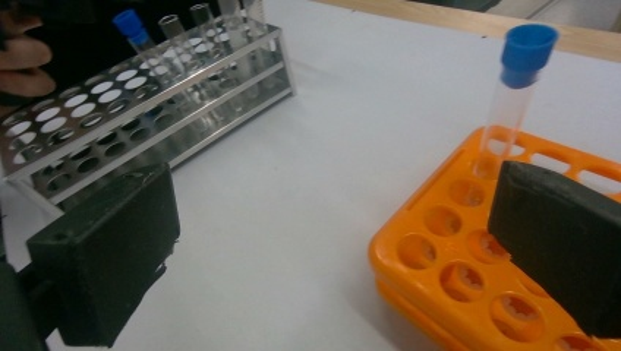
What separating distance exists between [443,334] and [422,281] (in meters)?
0.026

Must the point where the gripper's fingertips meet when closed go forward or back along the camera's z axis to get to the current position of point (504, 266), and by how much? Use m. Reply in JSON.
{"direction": "forward", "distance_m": 0.025}

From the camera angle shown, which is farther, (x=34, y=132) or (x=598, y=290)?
(x=34, y=132)

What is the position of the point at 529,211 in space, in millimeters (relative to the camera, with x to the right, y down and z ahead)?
(50, 8, 73)

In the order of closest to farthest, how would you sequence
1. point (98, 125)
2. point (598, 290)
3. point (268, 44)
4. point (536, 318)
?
1. point (598, 290)
2. point (536, 318)
3. point (98, 125)
4. point (268, 44)

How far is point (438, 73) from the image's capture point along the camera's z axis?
0.327 meters

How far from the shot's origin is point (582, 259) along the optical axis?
6.3cm

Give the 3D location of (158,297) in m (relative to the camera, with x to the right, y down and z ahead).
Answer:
(-0.101, 0.082, 0.212)

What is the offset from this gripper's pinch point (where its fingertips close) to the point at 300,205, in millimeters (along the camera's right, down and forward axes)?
(-16, 16, 131)

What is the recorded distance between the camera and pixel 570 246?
6.5 cm

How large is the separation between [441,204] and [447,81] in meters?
0.198

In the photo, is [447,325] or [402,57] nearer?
[447,325]

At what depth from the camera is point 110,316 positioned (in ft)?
0.202

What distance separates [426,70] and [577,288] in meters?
0.309

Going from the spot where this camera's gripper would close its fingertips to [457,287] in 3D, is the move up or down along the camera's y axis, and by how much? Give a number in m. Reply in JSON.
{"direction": "down", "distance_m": 0.042}

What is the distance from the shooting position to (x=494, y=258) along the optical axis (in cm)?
14.1

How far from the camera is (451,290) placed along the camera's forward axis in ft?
0.449

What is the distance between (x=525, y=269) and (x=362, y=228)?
0.144 metres

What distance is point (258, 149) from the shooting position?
296mm

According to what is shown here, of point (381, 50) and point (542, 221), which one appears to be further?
point (381, 50)

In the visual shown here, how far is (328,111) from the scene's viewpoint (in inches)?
12.44

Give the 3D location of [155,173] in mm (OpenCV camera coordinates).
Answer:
(-38, 0, 77)

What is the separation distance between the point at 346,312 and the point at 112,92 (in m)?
0.255

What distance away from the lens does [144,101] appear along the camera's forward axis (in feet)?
0.816

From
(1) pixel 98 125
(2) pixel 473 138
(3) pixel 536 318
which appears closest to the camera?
(3) pixel 536 318

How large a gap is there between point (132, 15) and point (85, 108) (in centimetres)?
8.7

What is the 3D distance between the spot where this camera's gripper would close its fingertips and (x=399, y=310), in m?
0.091
